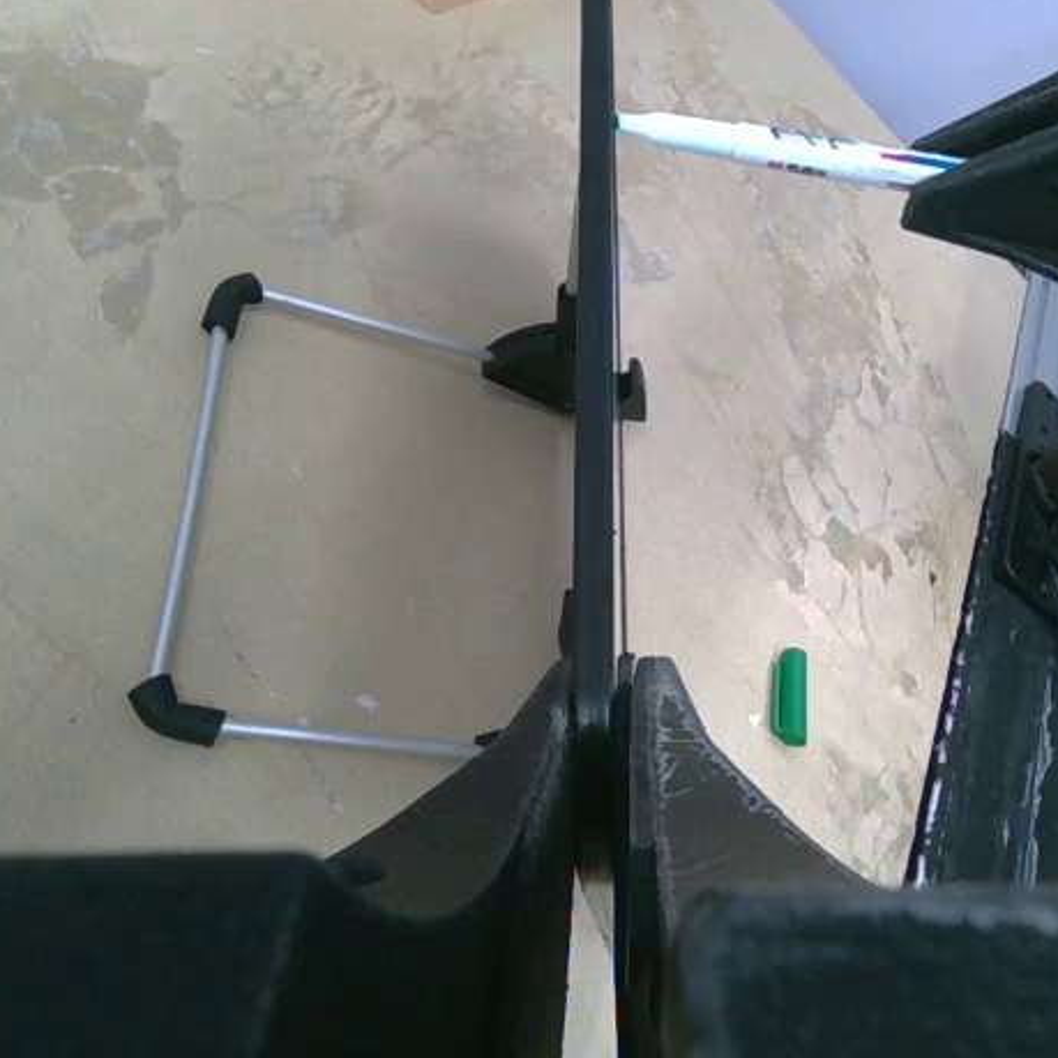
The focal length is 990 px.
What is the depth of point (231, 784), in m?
0.274
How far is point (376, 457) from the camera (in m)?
0.348
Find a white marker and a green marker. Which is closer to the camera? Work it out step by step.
White marker: pixel (782, 148), depth ≈ 24.5 cm
Green marker: pixel (789, 676), depth ≈ 42.2 cm
Comparison: 24.5 < 42.2
Answer: white marker
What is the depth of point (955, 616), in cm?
52.9
